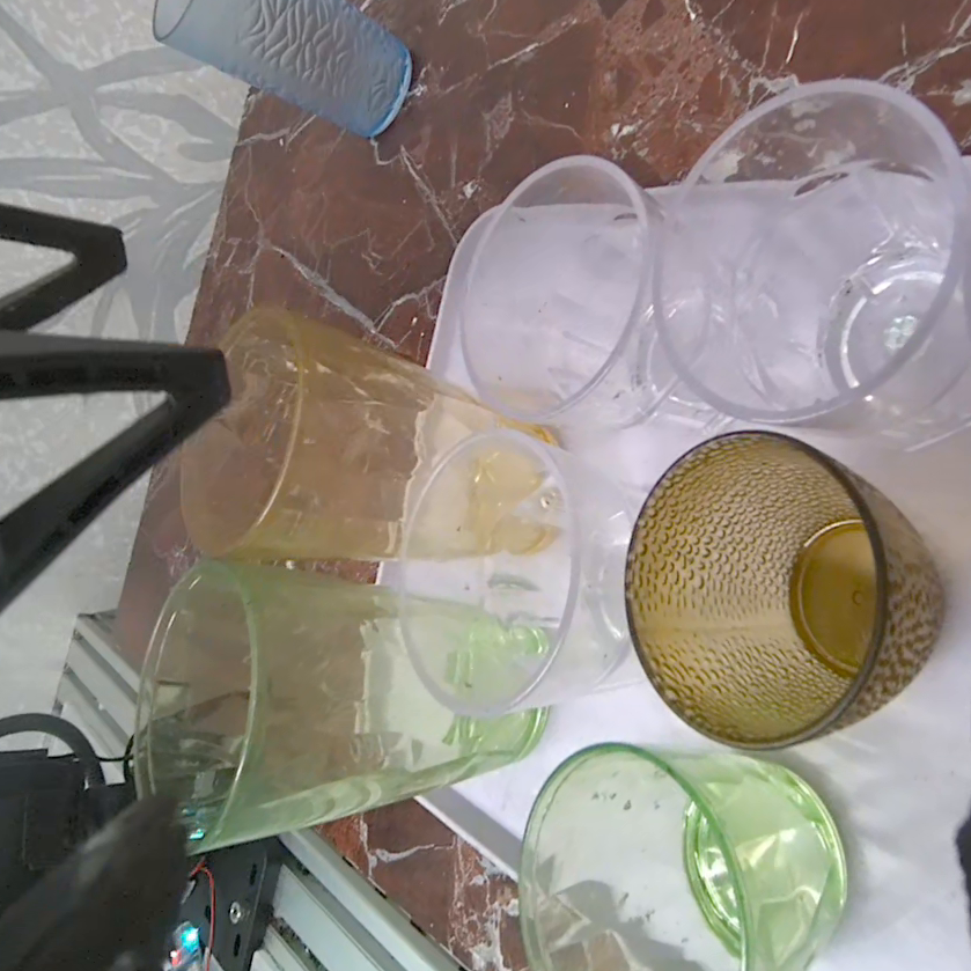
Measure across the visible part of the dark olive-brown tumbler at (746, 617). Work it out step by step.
Actual span ≈ 7.6 cm
Endpoints: (664, 700), (875, 489)
Span in the image = √((875 - 664)² + (700 - 489)²) = 298 px
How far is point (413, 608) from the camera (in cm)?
27.5
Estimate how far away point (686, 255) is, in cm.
22.8
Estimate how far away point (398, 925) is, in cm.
37.0
